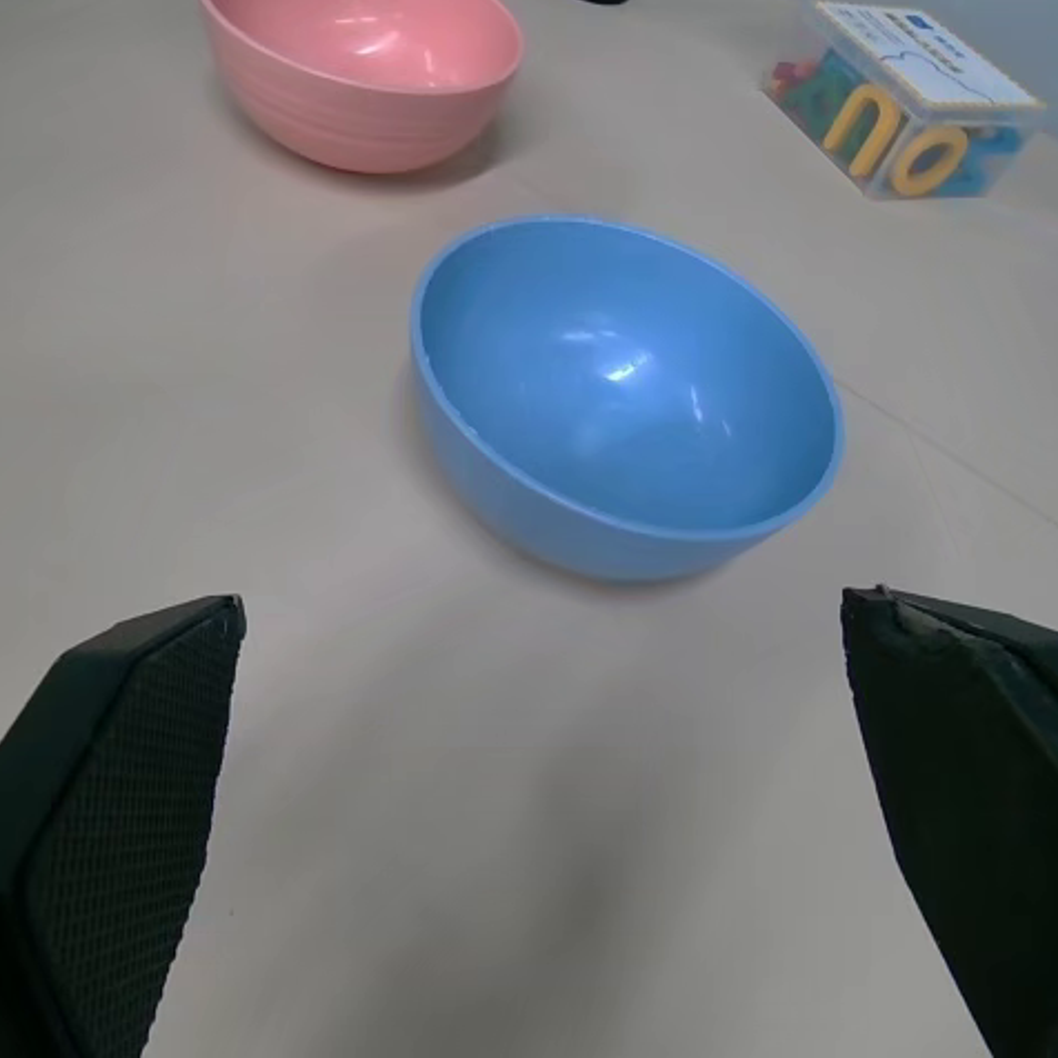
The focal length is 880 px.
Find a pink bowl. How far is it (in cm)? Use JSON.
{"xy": [336, 47], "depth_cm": 40.1}
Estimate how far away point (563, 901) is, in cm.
20.6
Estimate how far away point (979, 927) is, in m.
0.072
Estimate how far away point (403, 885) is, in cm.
19.9
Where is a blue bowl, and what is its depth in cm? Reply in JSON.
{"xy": [634, 418], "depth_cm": 30.7}
